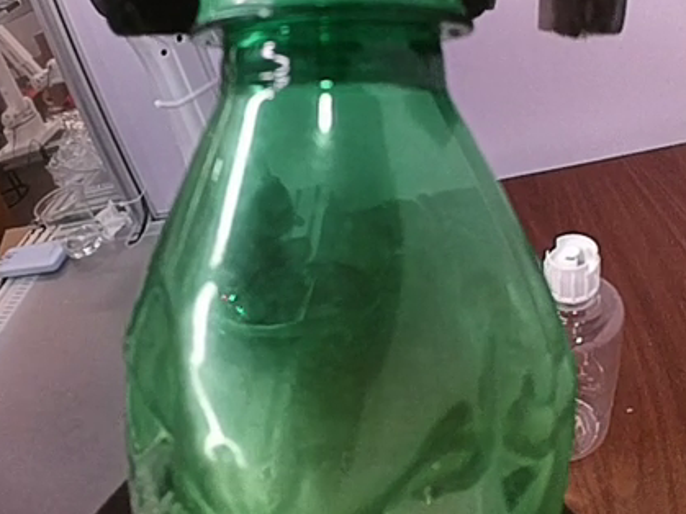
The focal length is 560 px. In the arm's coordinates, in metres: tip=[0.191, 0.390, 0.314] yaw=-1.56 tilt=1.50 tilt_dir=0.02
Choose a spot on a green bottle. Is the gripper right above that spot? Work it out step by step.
Green bottle: pixel (351, 364)
Spot straight below the gripper: (332, 474)
Error right in the picture ≈ 0.014 m
Error up in the picture ≈ -0.017 m (measured parallel to the ground, though from here the point appears above the landing spot)
Picture right, in the arm's axes = (cos(yaw), sin(yaw)) = (cos(-1.56), sin(-1.56)) = (0.011, -1.000)
Picture up, in the arm's axes = (-sin(yaw), cos(yaw)) = (1.000, 0.011)
Move = error right · picture right + error up · picture up = 0.014 · (0.011, -1.000) + (-0.017) · (1.000, 0.011) = (-0.017, -0.014) m
New position = tip + move = (0.191, 0.390) + (-0.017, -0.014) = (0.174, 0.376) m
Distance to move = √((-0.017)² + (-0.014)²) = 0.022 m
Lined up (within 0.02 m)? 0.022 ≥ 0.02, so no
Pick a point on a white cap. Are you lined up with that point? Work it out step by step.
White cap: pixel (572, 262)
Spot straight below the gripper: (332, 474)
Error right in the picture ≈ 0.110 m
Error up in the picture ≈ 0.171 m
Picture right, in the arm's axes = (cos(yaw), sin(yaw)) = (cos(-1.56), sin(-1.56)) = (0.011, -1.000)
Picture up, in the arm's axes = (-sin(yaw), cos(yaw)) = (1.000, 0.011)
Move = error right · picture right + error up · picture up = 0.110 · (0.011, -1.000) + 0.171 · (1.000, 0.011) = (0.172, -0.108) m
New position = tip + move = (0.191, 0.390) + (0.172, -0.108) = (0.363, 0.282) m
Distance to move = √(0.172² + (-0.108)²) = 0.203 m
Lined up (within 0.02 m)? 0.203 ≥ 0.02, so no
